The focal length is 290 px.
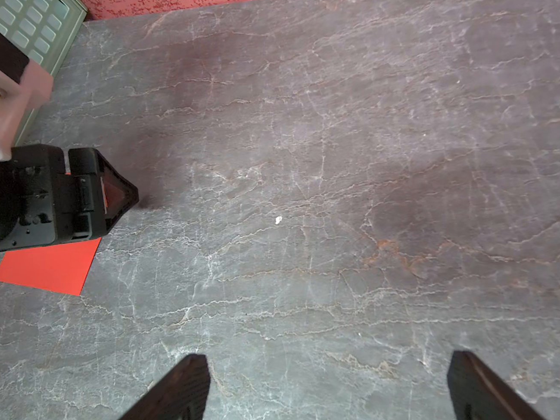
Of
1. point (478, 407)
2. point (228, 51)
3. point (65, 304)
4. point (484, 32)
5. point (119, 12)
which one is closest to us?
point (478, 407)

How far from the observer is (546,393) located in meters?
0.159

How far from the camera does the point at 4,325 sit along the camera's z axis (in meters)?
0.328

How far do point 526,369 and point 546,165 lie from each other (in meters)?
0.144

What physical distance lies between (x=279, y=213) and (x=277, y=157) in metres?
0.056

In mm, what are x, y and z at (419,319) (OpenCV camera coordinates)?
(102, 75, 199)

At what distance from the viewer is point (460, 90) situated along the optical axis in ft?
0.804

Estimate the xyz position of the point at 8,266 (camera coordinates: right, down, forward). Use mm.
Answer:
(-281, 55, 355)

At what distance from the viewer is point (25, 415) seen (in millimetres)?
285

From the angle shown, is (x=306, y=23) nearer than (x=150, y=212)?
No

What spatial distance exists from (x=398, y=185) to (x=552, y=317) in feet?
0.448

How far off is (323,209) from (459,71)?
0.591 feet

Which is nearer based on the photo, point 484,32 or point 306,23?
point 484,32

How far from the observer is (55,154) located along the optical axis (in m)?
0.231

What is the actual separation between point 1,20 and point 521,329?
2.044 feet

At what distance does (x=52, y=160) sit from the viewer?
229mm

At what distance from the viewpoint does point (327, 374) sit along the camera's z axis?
21.0 cm

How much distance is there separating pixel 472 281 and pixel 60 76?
565 mm

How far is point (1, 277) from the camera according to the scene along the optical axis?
0.353m

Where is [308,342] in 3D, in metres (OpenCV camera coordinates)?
(0.023, 0.094, 0.222)

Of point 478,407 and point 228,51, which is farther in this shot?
point 228,51

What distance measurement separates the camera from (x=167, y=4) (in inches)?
18.09

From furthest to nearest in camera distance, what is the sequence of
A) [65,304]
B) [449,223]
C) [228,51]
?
[228,51] > [65,304] > [449,223]
